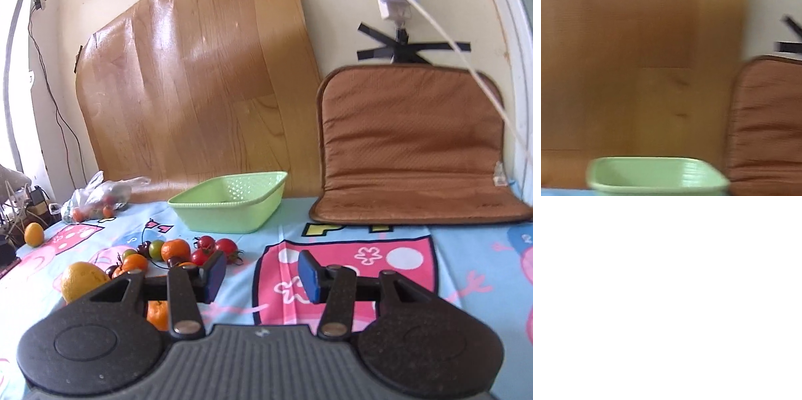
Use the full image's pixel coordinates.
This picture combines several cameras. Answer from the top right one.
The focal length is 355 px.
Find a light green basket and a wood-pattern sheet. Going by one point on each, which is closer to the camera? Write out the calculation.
Light green basket: at (656, 189), depth ≈ 40.0 cm
Wood-pattern sheet: at (544, 30), depth ≈ 53.1 cm
Comparison: 40.0 < 53.1
Answer: light green basket
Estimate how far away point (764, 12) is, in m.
0.552
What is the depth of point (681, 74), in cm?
56.3
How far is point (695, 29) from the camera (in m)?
0.533
